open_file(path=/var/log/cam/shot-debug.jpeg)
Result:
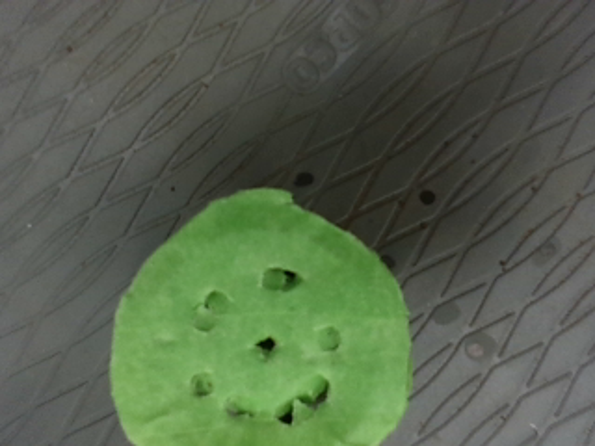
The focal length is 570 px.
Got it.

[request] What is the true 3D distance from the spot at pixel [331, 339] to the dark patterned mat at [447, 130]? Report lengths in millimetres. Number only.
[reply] 65
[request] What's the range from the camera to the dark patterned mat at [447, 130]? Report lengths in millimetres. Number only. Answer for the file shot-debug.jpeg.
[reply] 141
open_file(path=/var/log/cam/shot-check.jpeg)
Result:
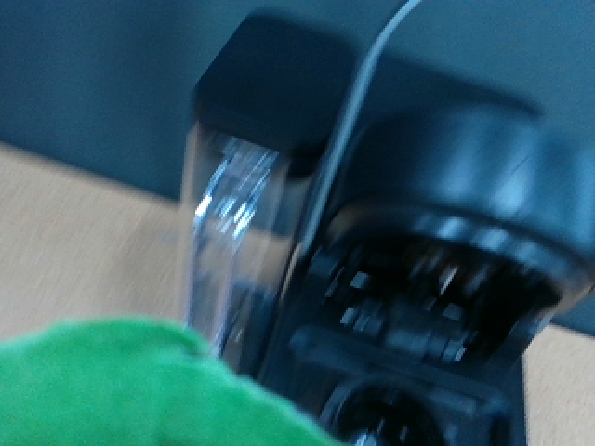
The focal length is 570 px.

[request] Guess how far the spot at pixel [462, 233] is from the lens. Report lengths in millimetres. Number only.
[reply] 185
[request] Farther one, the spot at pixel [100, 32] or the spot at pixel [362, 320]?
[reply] spot at pixel [100, 32]
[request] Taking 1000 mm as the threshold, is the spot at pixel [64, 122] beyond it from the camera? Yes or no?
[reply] no
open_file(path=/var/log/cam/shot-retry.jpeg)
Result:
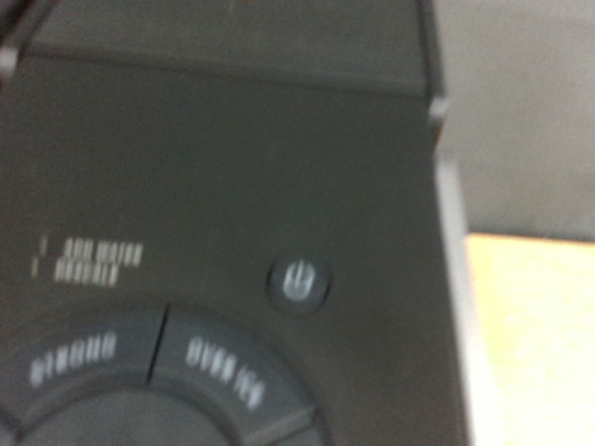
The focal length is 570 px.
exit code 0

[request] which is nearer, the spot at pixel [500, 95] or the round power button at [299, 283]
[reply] round power button at [299, 283]
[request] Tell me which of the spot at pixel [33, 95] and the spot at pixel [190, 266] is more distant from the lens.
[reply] spot at pixel [33, 95]
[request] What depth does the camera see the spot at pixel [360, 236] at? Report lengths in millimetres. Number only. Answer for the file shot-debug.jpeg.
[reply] 141
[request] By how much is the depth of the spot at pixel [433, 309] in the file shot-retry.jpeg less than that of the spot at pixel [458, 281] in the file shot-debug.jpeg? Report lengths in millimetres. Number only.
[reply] 30
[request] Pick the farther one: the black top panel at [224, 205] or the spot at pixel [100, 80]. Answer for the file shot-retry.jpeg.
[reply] spot at pixel [100, 80]
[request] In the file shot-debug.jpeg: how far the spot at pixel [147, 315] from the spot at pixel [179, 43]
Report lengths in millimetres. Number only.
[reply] 72
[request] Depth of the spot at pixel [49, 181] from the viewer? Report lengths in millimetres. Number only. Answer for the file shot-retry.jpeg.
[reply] 122
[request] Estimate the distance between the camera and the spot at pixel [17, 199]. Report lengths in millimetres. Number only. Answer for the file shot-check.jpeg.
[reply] 614
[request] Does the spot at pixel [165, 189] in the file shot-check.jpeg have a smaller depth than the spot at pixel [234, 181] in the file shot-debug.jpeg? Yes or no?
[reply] no
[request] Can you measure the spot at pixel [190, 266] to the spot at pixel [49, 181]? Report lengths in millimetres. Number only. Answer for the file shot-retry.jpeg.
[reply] 38
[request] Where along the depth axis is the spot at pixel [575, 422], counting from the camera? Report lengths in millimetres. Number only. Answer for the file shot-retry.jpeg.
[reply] 423
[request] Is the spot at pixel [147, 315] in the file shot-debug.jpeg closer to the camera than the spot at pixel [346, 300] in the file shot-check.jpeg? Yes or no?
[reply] yes
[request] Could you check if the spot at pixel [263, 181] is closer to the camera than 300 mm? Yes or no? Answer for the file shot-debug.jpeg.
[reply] yes
